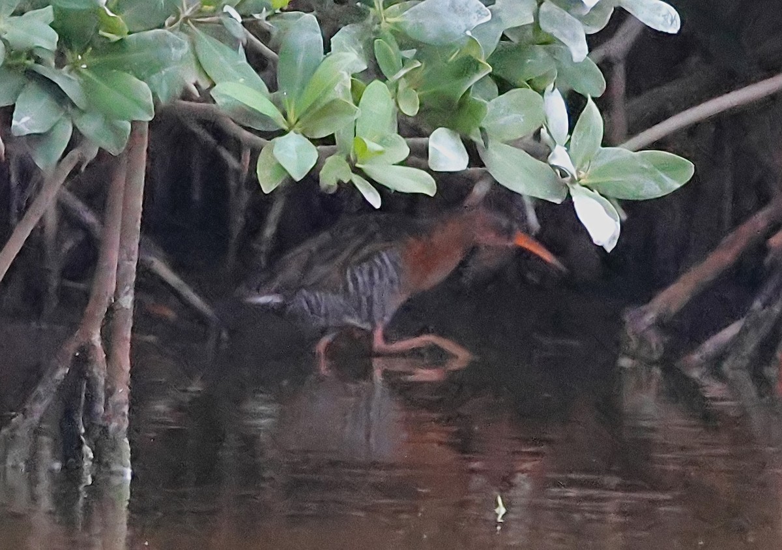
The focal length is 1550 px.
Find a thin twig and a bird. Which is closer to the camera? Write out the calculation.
Thin twig: pixel (144, 254), depth ≈ 153.6 cm
Bird: pixel (380, 271), depth ≈ 169.1 cm
Compare the depths: 153.6 < 169.1
Answer: thin twig
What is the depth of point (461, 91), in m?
0.947
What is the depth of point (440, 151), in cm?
93.2
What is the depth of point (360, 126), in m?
0.928
